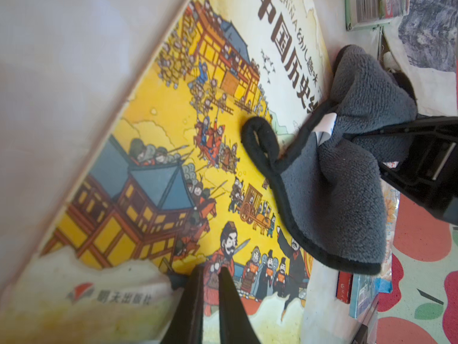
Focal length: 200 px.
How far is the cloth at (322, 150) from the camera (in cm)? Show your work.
Actual size ≈ 17.6 cm
Endpoints: (301, 246), (346, 46)
Size in pixels = √((346 − 301)² + (246 − 46)²) = 205 px
Depth = focal length × actual size ÷ size in pixels = 200 × 17.6 ÷ 205 = 17.2 cm
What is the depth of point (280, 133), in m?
0.14
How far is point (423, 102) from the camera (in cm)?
34.4
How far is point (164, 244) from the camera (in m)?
0.09
